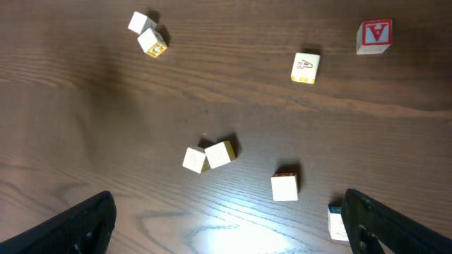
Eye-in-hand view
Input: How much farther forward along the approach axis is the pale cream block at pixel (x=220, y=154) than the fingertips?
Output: About 0.201 m.
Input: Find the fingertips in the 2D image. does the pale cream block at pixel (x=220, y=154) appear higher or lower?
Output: Higher.
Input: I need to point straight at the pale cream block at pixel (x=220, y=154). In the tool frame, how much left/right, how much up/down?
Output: 0.006 m left and 0.096 m down.
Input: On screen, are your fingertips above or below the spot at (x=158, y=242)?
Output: Above.
